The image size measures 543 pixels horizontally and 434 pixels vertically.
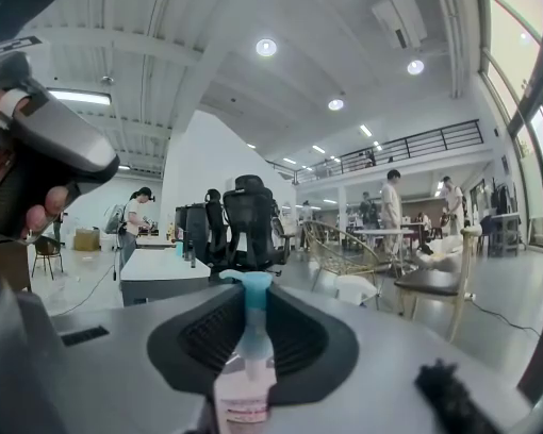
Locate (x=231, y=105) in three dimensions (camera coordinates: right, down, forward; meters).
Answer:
(-1.617, -4.628, 5.621)

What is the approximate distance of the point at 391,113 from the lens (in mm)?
4537

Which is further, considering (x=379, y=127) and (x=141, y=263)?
(x=379, y=127)

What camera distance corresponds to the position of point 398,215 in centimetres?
238.3

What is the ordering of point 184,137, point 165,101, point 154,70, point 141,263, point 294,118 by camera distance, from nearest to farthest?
point 141,263 → point 154,70 → point 165,101 → point 184,137 → point 294,118

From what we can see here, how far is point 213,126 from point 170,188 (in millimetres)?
2303

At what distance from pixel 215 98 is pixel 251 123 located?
7.136 ft

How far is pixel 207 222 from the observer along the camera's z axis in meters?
2.218

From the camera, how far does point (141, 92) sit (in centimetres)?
147.5

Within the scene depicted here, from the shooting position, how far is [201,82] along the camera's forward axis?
139.5 centimetres

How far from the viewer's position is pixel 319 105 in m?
5.572

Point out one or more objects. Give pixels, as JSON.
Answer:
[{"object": "small pump bottle", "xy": [243, 401]}]

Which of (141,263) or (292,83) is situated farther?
(292,83)

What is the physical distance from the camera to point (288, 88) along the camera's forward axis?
481.3 centimetres

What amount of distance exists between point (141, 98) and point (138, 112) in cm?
40.9

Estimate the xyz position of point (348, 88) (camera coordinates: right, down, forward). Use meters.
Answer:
(2.864, -4.535, 4.461)

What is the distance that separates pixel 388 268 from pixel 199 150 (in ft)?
13.853

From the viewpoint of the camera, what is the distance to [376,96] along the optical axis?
14.528 ft
